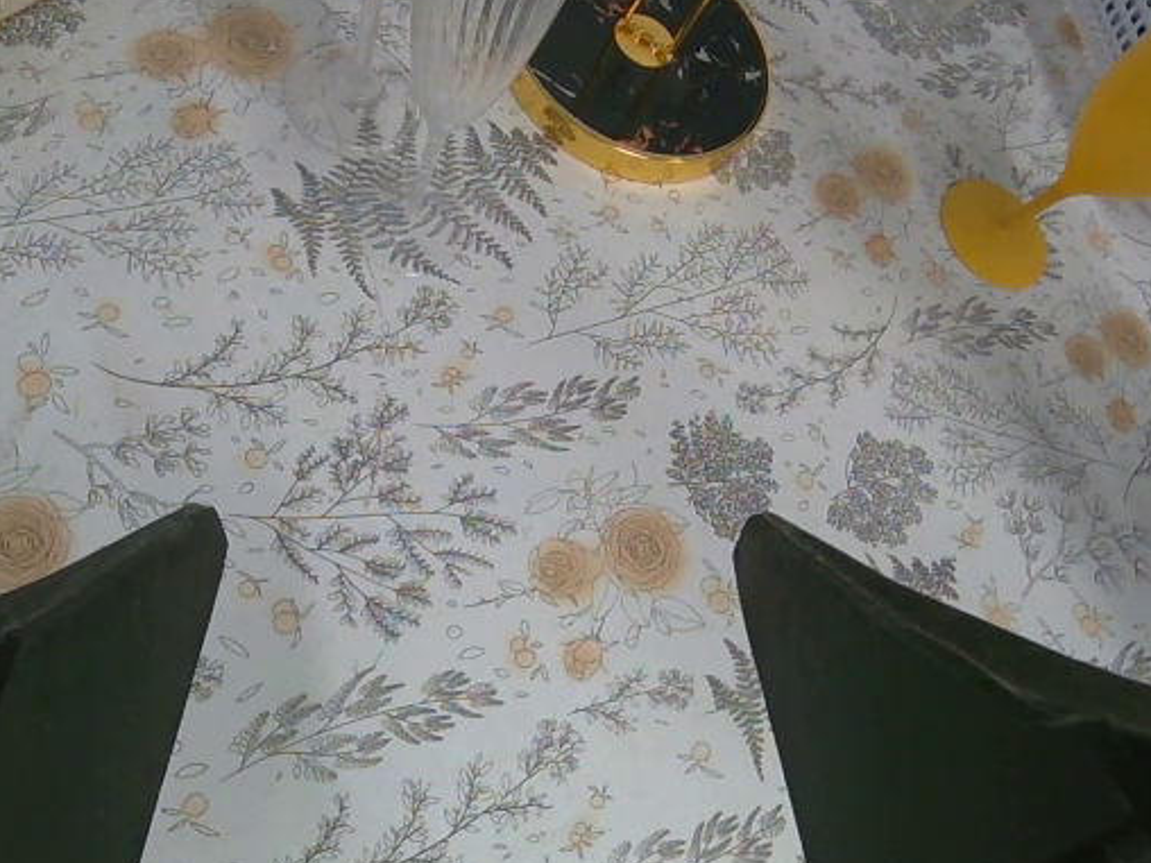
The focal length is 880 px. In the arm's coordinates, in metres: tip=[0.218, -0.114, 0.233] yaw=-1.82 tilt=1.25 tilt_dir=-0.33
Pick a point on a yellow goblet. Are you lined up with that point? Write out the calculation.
Yellow goblet: at (1143, 139)
Going straight down, the gripper lands at: (335, 656)
Error right in the image ≈ 0.350 m
Error up in the image ≈ 0.234 m
Image right, in the arm's axes = (cos(yaw), sin(yaw)) = (cos(-1.82), sin(-1.82)) = (-0.247, -0.969)
Image up, in the arm's axes = (-sin(yaw), cos(yaw)) = (0.969, -0.247)
Move = error right × image right + error up × image up = 0.350 × (-0.247, -0.969) + 0.234 × (0.969, -0.247) = (0.140, -0.397) m
New position = tip + move = (0.218, -0.114) + (0.140, -0.397) = (0.358, -0.511) m
Distance to move = √(0.140² + (-0.397)²) = 0.421 m
Lined up (within 0.02 m)? 0.421 ≥ 0.02, so no
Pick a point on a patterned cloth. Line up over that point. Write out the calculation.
Patterned cloth: at (69, 252)
Going straight down, the gripper lands at: (335, 656)
Error right in the image ≈ -0.126 m
Error up in the image ≈ 0.165 m
Image right, in the arm's axes = (cos(yaw), sin(yaw)) = (cos(-1.82), sin(-1.82)) = (-0.247, -0.969)
Image up, in the arm's axes = (-sin(yaw), cos(yaw)) = (0.969, -0.247)
Move = error right × image right + error up × image up = -0.126 × (-0.247, -0.969) + 0.165 × (0.969, -0.247) = (0.191, 0.081) m
New position = tip + move = (0.218, -0.114) + (0.191, 0.081) = (0.409, -0.033) m
Distance to move = √(0.191² + 0.081²) = 0.207 m
Lined up already (within 0.02 m)? 0.207 ≥ 0.02, so no
